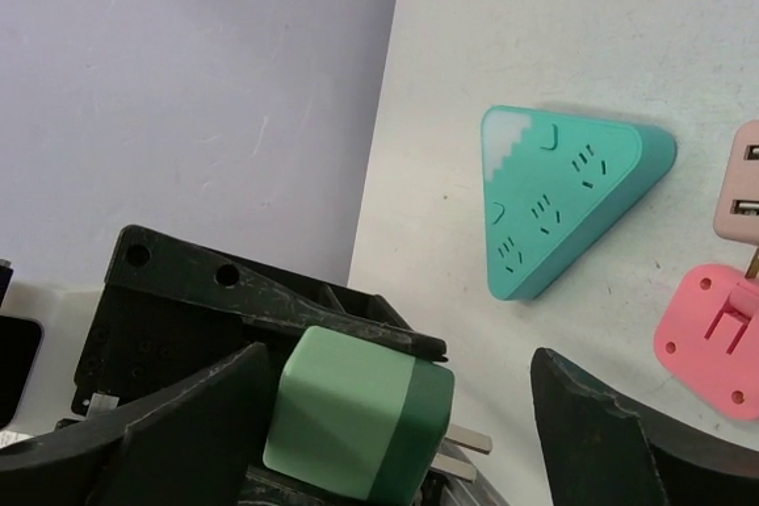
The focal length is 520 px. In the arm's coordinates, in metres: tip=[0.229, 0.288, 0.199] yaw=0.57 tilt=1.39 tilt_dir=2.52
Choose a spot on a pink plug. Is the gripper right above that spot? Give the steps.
Pink plug: pixel (745, 345)
Going straight down, the gripper lands at: (398, 360)
Error right in the image ≈ 0.002 m
Error up in the image ≈ 0.018 m
Image right, in the arm's axes = (cos(yaw), sin(yaw)) = (cos(0.57), sin(0.57)) = (0.842, 0.540)
Image up, in the arm's axes = (-sin(yaw), cos(yaw)) = (-0.540, 0.842)
Move = error right * image right + error up * image up = 0.002 * (0.842, 0.540) + 0.018 * (-0.540, 0.842) = (-0.008, 0.016) m
New position = tip + move = (0.229, 0.288) + (-0.008, 0.016) = (0.221, 0.304) m
Length of the move = sqrt((-0.008)^2 + 0.016^2) = 0.018 m
Lined up (within 0.02 m)? 0.018 < 0.02, so yes
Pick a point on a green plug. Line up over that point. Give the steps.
Green plug: pixel (360, 421)
Going straight down, the gripper lands at: (398, 360)
Error right in the image ≈ 0.008 m (as if seen from straight overhead; perspective puts the point's pixel left of the landing spot)
Error up in the image ≈ -0.018 m
Image right, in the arm's axes = (cos(yaw), sin(yaw)) = (cos(0.57), sin(0.57)) = (0.842, 0.540)
Image up, in the arm's axes = (-sin(yaw), cos(yaw)) = (-0.540, 0.842)
Move = error right * image right + error up * image up = 0.008 * (0.842, 0.540) + (-0.018) * (-0.540, 0.842) = (0.016, -0.011) m
New position = tip + move = (0.229, 0.288) + (0.016, -0.011) = (0.245, 0.277) m
Length of the move = sqrt(0.016^2 + (-0.011)^2) = 0.019 m
Lined up before the move (within 0.02 m)? 0.019 < 0.02, so yes
